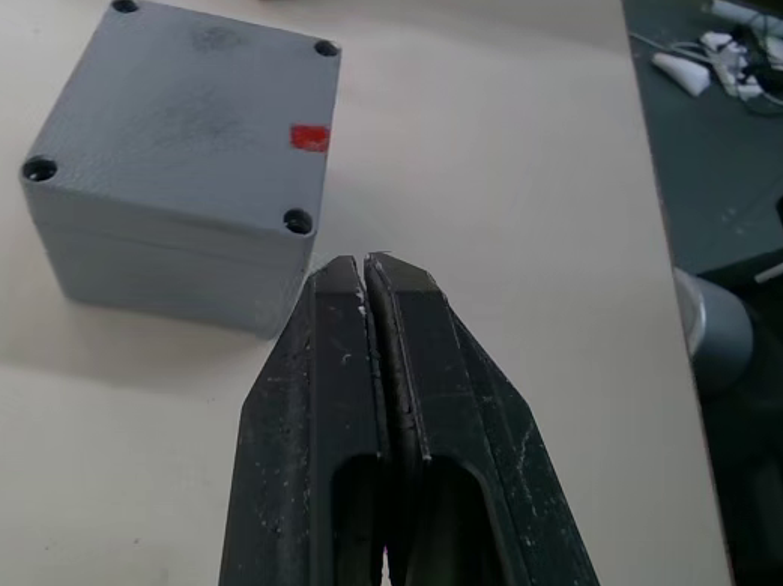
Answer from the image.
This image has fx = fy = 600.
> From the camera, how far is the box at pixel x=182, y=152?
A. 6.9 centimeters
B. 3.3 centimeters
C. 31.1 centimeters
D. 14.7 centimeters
D
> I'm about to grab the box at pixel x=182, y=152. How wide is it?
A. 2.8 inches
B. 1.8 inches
A
